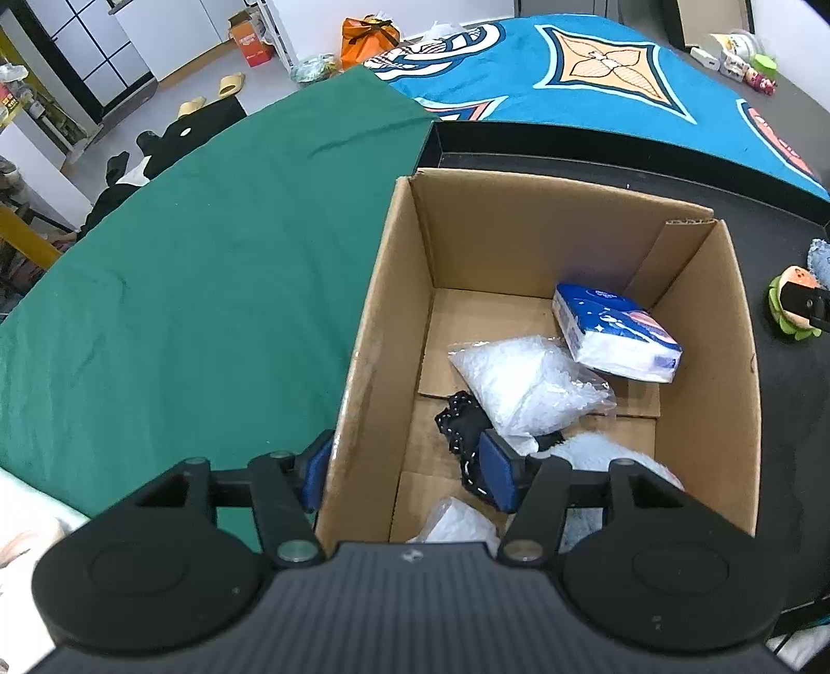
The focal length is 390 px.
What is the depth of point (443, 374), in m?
0.21
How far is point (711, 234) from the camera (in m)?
0.13
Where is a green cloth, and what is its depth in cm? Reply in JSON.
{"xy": [197, 326], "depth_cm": 28.6}
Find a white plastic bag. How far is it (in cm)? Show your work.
Pixel: (528, 384)
Opposite edges: (527, 336), (538, 435)
Span in the image = √((538 - 527)² + (435 - 336)²) = 100 px
True span ≈ 4.6 cm
Distance from the camera = focal length × true span / span in the image = 390 × 4.6 / 100 = 17.9 cm
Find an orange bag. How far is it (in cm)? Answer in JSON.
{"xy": [370, 36], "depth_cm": 90.0}
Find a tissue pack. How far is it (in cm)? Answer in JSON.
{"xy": [612, 335], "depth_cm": 14.3}
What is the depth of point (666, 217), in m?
0.14
